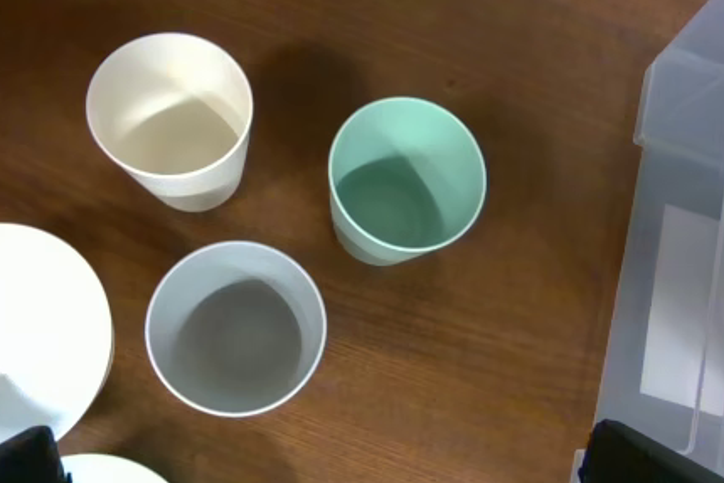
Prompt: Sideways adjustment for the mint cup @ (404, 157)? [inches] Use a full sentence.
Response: The side offset from the fingertips to the mint cup @ (404, 157) works out to 1.7 in to the right.

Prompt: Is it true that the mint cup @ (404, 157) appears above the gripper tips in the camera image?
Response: Yes.

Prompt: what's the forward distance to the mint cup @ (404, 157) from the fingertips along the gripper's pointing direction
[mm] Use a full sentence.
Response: The mint cup @ (404, 157) lies ahead of the gripper tips, along the gripper axis, by 243 mm.

